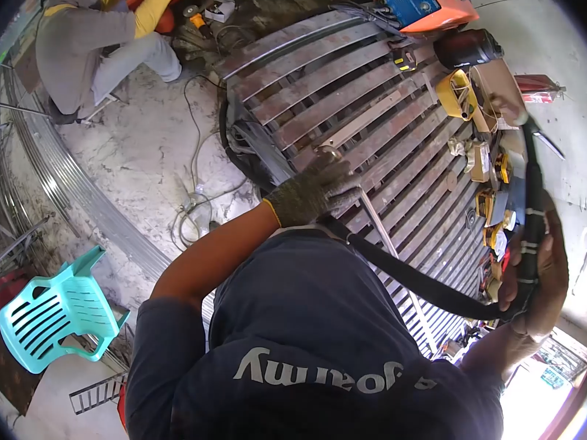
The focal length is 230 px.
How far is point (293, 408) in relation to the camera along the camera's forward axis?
16.0 centimetres

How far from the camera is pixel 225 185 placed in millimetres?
1333

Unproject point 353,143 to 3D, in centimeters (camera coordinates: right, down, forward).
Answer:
(15.8, -20.4, 56.3)

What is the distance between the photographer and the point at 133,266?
126.4cm

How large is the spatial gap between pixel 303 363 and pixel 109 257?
1.577 metres

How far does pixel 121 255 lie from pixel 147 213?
386 mm

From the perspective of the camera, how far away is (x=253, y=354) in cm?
22.5

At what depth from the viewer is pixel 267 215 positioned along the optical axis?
0.443 m

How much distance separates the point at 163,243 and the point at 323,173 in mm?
1262

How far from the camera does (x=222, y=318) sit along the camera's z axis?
0.363 meters

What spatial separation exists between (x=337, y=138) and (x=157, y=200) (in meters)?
1.191

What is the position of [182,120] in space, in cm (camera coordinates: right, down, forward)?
(-65.8, -59.8, 113.1)

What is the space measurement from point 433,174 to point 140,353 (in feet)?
2.987

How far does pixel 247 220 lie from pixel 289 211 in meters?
0.083

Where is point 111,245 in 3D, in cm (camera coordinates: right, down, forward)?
(-125.0, 16.8, 116.7)

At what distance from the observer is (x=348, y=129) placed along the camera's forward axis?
0.549 metres

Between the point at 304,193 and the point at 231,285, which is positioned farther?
the point at 304,193

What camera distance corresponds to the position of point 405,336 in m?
0.262

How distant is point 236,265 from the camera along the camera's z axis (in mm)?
407
